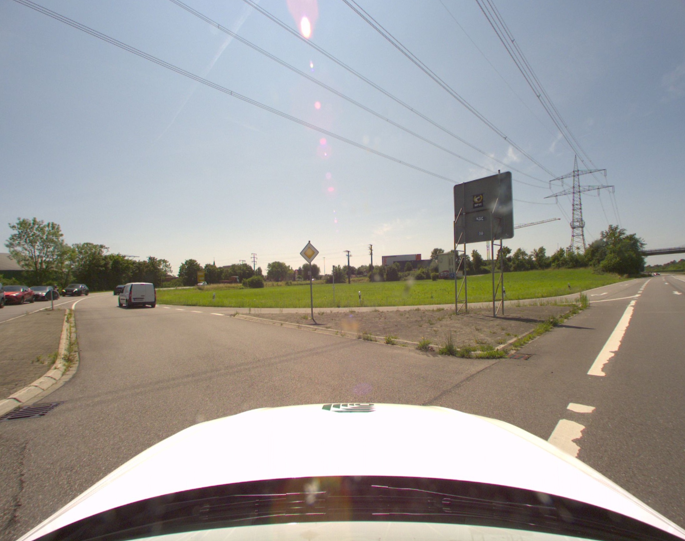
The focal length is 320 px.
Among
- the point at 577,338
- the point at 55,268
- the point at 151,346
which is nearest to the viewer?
the point at 577,338

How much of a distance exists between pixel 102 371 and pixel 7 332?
26.4 ft

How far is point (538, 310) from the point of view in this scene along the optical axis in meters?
13.0

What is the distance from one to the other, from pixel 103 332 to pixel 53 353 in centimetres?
422

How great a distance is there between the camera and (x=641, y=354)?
19.1 ft

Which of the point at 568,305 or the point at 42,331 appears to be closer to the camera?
the point at 42,331

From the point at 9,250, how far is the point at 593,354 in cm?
6153

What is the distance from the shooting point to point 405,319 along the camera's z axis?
11.3 metres

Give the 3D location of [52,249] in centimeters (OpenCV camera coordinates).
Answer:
(-4011, -281, 4430)

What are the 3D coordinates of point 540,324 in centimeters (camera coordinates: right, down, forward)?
(576, 155, 916)

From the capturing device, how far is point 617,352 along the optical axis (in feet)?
19.9

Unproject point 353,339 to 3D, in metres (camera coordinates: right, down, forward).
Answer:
(0.29, 1.83, 8.50)

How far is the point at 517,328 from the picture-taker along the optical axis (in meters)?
8.94

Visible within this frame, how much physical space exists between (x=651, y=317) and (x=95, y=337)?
1785 centimetres

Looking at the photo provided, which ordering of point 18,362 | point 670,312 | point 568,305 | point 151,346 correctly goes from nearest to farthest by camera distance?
point 18,362 < point 151,346 < point 670,312 < point 568,305

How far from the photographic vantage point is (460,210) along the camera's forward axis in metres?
13.3

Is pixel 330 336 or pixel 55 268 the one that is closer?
pixel 330 336

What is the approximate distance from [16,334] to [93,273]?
6037cm

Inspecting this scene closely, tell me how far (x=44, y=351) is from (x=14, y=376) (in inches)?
97.0

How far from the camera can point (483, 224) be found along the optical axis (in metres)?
12.9

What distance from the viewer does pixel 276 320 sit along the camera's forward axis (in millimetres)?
12429

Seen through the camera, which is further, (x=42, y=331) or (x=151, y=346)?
(x=42, y=331)

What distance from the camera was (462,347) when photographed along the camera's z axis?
260 inches
